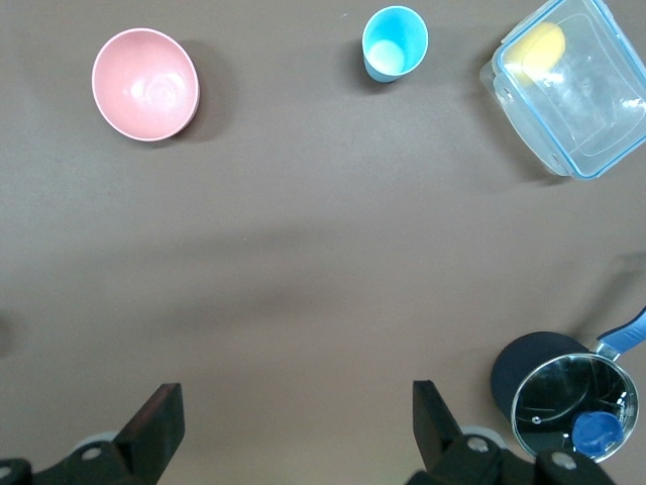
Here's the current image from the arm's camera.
The z-distance from the camera to the spot at pixel (59, 49) is 52.9 cm.
The spot at pixel (261, 209) has a depth from the camera of 56.5 cm.
Of the two, the spot at pixel (98, 307) and the spot at pixel (622, 47), the one nearest the camera is the spot at pixel (622, 47).
